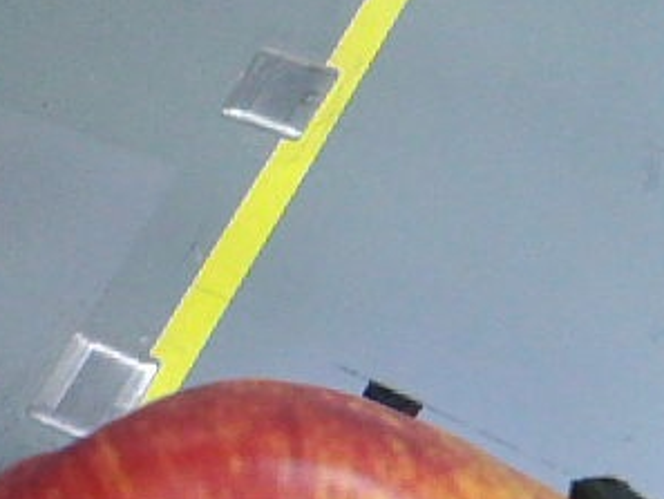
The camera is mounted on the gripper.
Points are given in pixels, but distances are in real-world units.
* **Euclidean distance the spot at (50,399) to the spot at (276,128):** 0.44 m.
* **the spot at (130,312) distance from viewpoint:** 1.30 m.
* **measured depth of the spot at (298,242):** 1.31 m.
